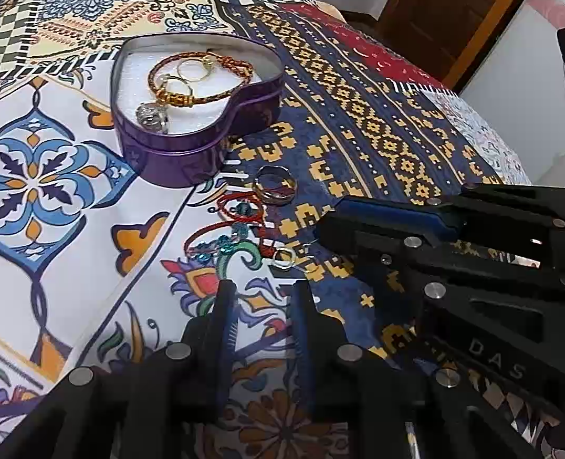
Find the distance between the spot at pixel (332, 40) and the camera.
25.7 centimeters.
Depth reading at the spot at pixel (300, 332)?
9.1 centimeters.
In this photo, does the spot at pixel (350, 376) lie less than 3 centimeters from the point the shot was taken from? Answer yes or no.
No.
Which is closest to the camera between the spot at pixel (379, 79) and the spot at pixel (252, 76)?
The spot at pixel (252, 76).
